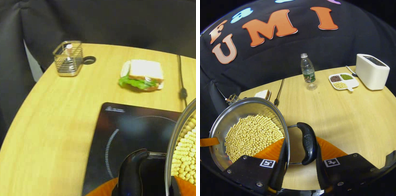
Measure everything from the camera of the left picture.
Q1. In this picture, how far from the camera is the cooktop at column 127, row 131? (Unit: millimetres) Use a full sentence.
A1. In camera coordinates, the cooktop at column 127, row 131 has a depth of 296 mm.

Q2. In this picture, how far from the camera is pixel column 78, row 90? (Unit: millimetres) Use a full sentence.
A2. In camera coordinates, pixel column 78, row 90 has a depth of 456 mm.

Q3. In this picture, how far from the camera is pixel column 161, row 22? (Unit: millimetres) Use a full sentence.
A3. In camera coordinates, pixel column 161, row 22 has a depth of 495 mm.

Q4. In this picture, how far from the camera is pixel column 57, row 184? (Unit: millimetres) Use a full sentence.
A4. In camera coordinates, pixel column 57, row 184 has a depth of 268 mm.

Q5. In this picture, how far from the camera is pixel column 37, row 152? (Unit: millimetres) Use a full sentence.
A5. In camera coordinates, pixel column 37, row 152 has a depth of 327 mm.

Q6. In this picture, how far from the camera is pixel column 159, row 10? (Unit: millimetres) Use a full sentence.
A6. In camera coordinates, pixel column 159, row 10 has a depth of 456 mm.

